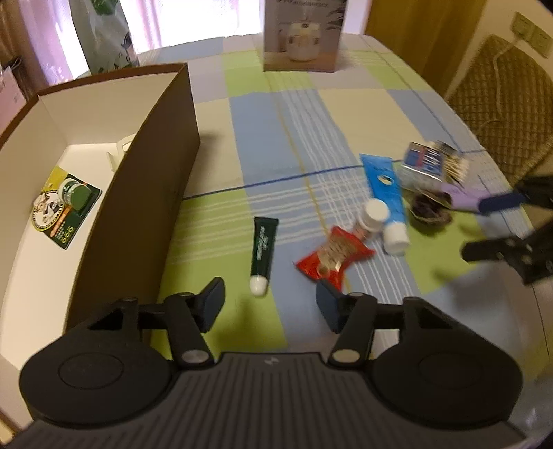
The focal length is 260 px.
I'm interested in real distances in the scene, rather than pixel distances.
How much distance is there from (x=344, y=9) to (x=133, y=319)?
476mm

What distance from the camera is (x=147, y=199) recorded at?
18.8 centimetres

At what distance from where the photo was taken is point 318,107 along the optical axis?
36.7cm

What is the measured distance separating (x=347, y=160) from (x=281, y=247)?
149 millimetres

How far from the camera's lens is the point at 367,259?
24.8cm

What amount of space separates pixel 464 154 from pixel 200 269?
0.449 metres

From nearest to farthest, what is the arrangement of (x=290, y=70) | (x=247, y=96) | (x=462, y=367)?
(x=462, y=367), (x=247, y=96), (x=290, y=70)

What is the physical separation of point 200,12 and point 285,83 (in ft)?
3.763

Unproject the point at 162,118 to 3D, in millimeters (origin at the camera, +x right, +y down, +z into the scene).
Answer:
(-92, -86, 193)

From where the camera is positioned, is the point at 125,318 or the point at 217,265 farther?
the point at 217,265

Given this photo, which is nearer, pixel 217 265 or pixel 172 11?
pixel 217 265

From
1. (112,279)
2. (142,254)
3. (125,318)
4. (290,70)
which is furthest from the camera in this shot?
(290,70)

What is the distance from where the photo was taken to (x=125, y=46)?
0.287m

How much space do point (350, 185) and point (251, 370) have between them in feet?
0.891

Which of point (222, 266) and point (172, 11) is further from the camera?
point (172, 11)

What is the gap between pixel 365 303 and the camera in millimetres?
92

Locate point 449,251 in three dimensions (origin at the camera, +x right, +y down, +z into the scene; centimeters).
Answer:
(21.3, 3.8, 25.5)

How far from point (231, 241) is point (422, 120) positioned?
39.1 cm

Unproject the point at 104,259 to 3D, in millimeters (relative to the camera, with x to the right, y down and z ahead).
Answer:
(-102, 24, 133)

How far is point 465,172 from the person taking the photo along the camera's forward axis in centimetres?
28.3

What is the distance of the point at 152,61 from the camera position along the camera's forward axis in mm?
442

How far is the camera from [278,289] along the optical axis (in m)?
0.231

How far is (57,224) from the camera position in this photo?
246mm
